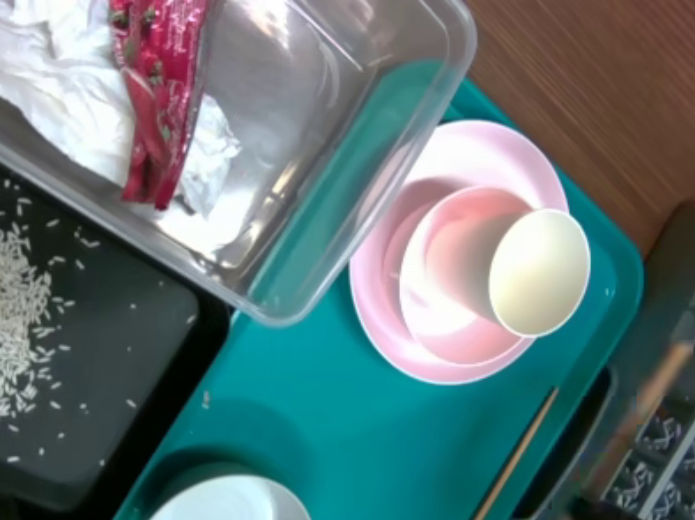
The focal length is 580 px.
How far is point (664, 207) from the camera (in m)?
0.50
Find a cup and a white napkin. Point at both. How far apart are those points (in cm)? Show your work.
Cup: at (506, 262), depth ≈ 33.4 cm
White napkin: at (20, 52), depth ≈ 27.6 cm
Difference across the image ≈ 27.3 cm
Depth difference = 33.4 - 27.6 = 5.8 cm
Total distance = sqrt(difference across the image^2 + depth difference^2) = sqrt(27.3^2 + 5.8^2) = 27.9 cm
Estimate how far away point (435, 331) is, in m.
0.42
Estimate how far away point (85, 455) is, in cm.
36.5
